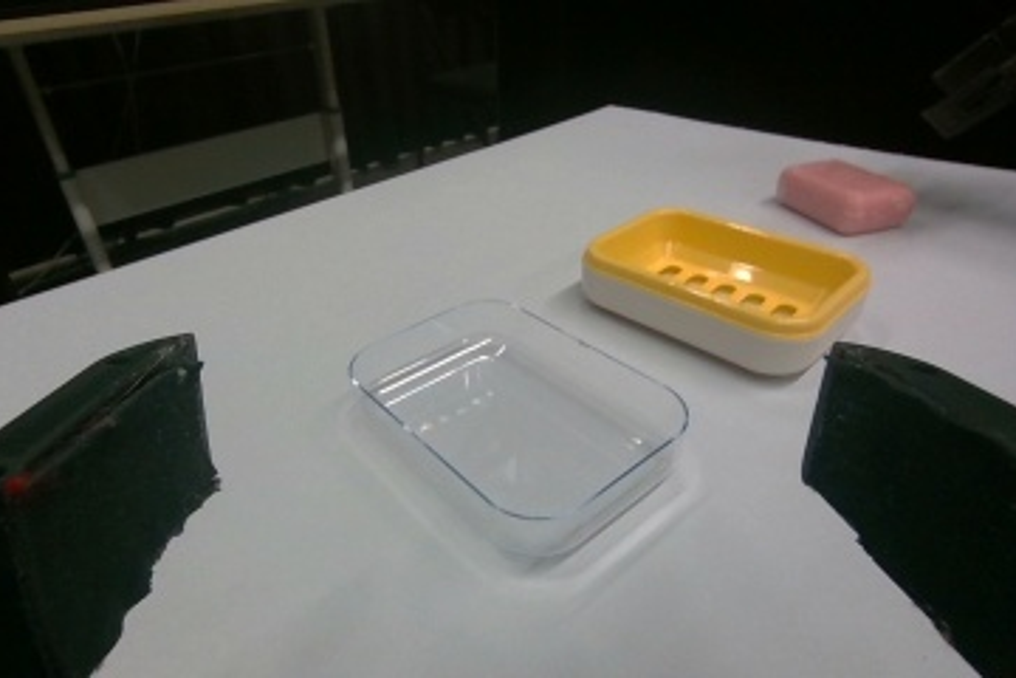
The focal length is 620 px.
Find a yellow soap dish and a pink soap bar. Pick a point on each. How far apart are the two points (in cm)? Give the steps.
Yellow soap dish: at (749, 317), depth ≈ 28.2 cm
Pink soap bar: at (862, 204), depth ≈ 40.8 cm
Offset in the image plane ≈ 16.0 cm
Depth offset = 40.8 − 28.2 = 12.6 cm
Distance = √(offset in the image plane² + depth offset²) = √(16.0² + 12.6²) = 20.4 cm
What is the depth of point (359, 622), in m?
0.205
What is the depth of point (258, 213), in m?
2.262
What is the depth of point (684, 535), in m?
0.226
